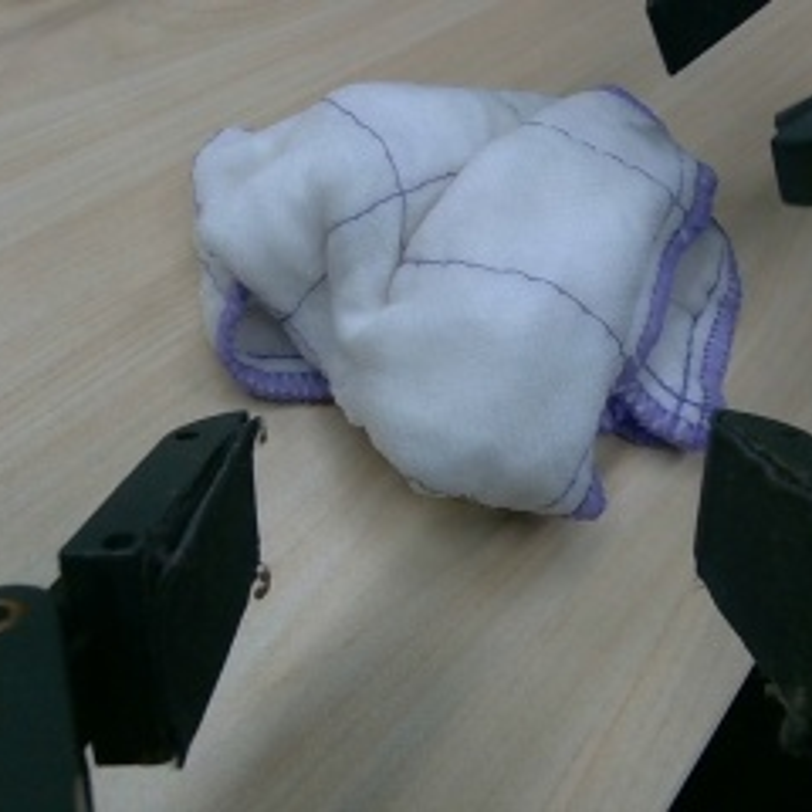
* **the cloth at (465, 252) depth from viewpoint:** 0.140 m
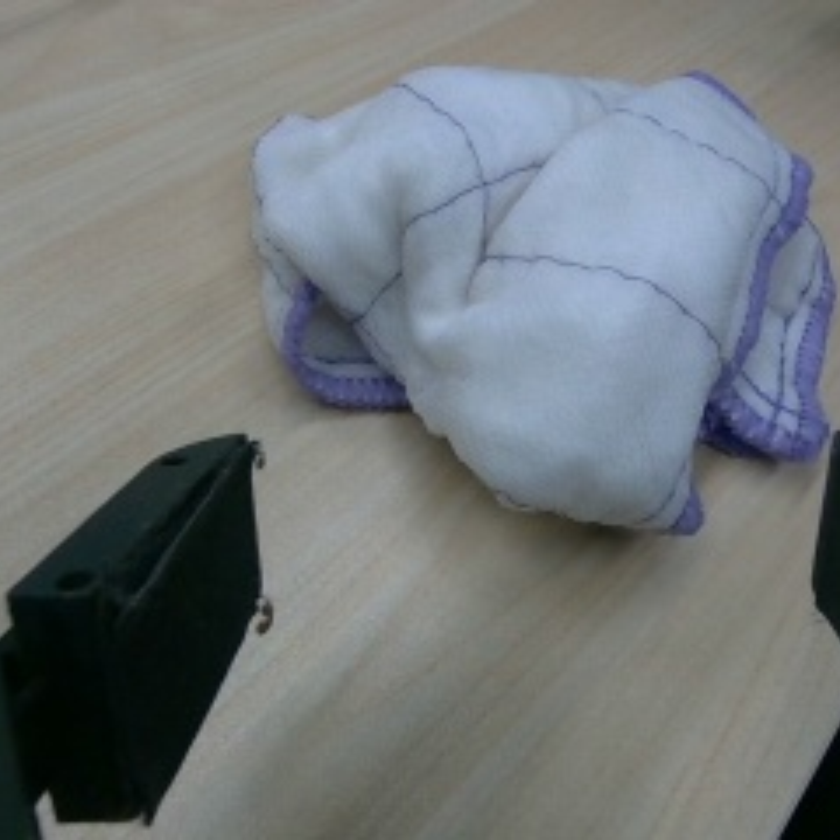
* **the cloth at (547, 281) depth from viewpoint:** 0.132 m
